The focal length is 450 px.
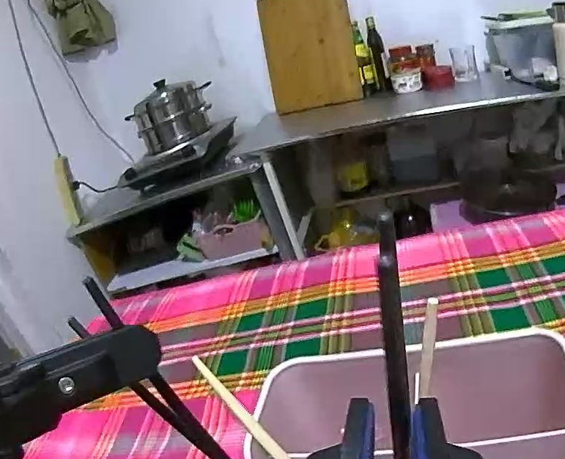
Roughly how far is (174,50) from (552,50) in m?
1.31

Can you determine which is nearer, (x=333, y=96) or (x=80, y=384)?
(x=80, y=384)

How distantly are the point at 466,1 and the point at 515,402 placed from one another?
4.955 feet

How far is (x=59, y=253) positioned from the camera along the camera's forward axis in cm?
140.7

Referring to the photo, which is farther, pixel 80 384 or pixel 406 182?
pixel 406 182

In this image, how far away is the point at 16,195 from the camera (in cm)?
125.8

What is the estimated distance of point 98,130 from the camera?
1667 millimetres

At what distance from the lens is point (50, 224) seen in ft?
4.51

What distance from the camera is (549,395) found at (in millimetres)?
181

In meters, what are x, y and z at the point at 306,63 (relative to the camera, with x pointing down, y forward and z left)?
(-0.575, 1.494, -0.060)

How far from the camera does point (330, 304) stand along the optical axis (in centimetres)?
50.8

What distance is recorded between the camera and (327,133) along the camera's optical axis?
117.3 cm

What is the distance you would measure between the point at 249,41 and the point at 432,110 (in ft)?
2.60

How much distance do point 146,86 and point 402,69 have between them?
980 mm

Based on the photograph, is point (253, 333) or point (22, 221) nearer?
point (253, 333)

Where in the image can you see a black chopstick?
[392,322]

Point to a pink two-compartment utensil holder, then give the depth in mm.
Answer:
[538, 388], 187 mm

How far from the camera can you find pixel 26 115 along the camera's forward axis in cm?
131.8

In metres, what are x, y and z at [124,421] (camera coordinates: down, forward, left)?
(0.201, 0.453, 0.187)
